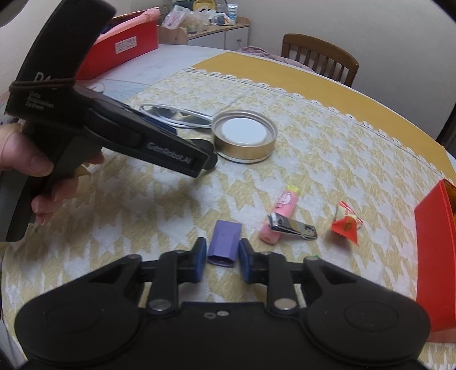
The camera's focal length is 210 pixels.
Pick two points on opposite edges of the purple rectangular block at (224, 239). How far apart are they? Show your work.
Actual size ≈ 3.5 cm
Edges: (220, 266), (228, 221)
Apparent size = √((228 - 220)² + (266 - 221)²) = 46 px
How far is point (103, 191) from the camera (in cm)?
20.3
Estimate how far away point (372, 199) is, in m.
0.21
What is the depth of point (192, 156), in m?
0.14
